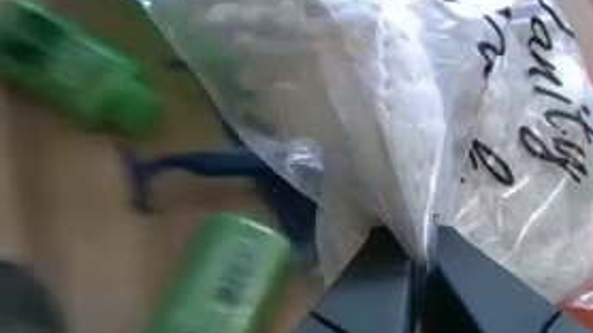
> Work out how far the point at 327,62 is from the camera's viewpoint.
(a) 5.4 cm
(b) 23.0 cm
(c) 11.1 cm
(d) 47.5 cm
c
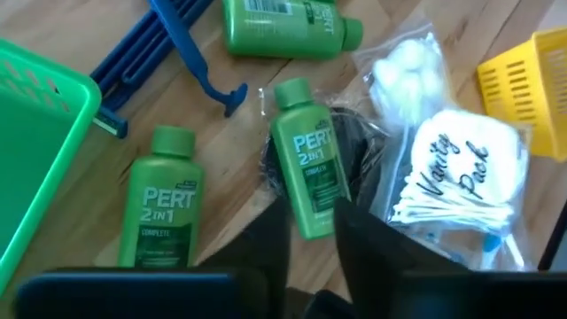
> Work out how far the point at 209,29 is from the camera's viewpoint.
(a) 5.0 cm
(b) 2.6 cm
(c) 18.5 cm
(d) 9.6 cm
c
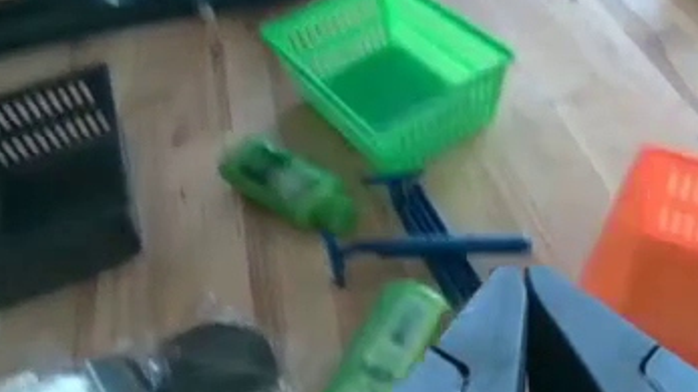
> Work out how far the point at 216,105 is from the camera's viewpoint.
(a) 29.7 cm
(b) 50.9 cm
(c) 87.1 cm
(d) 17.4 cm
b
